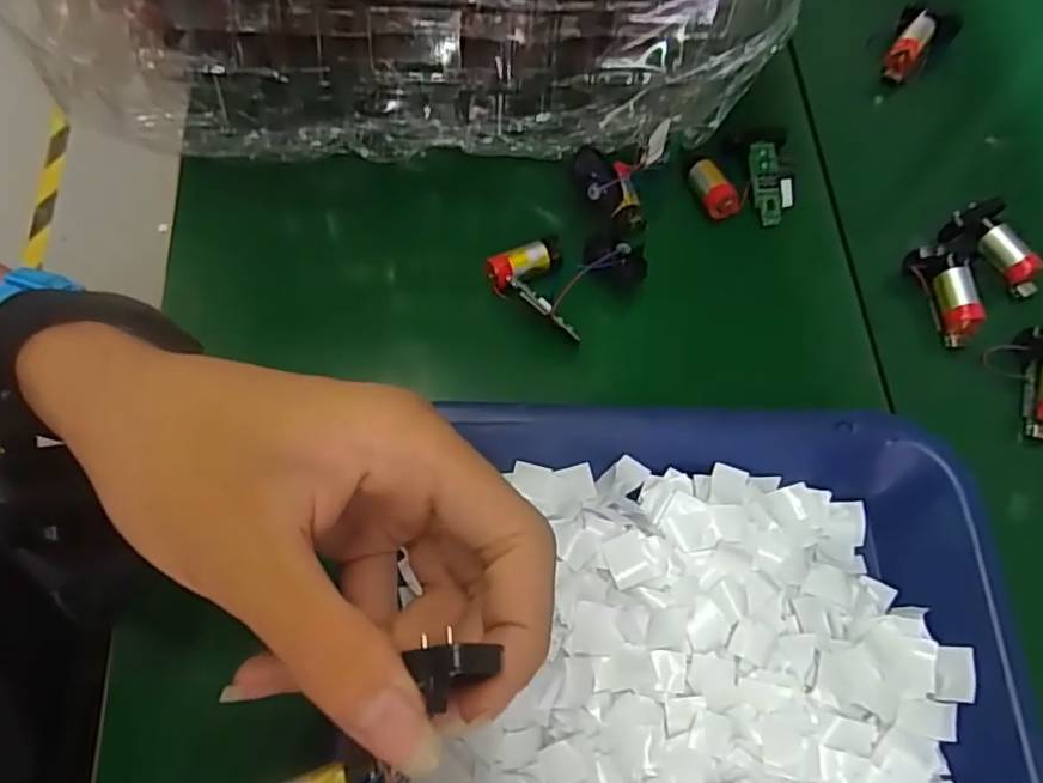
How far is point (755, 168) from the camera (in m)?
0.351
